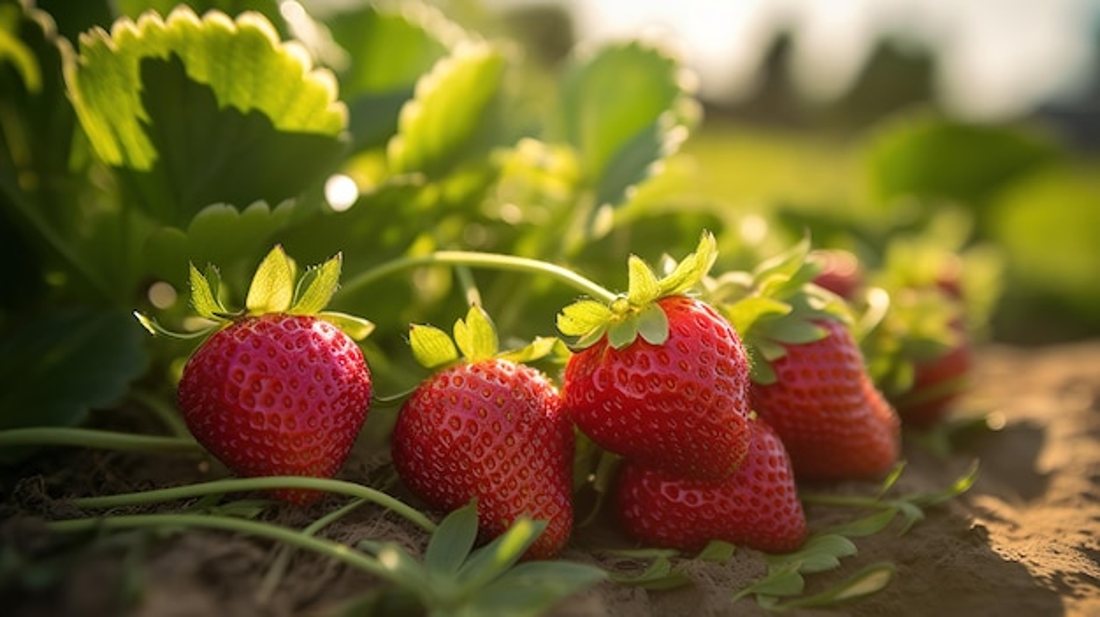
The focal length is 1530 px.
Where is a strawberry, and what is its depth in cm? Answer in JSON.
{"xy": [276, 378], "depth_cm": 26.4}
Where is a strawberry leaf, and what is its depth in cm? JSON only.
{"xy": [204, 64], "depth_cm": 29.0}
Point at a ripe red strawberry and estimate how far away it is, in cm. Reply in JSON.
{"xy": [487, 440], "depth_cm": 27.0}
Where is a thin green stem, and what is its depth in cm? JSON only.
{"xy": [259, 484], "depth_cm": 25.7}
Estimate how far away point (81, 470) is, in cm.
29.8
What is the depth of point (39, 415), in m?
0.302
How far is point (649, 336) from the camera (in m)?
0.264
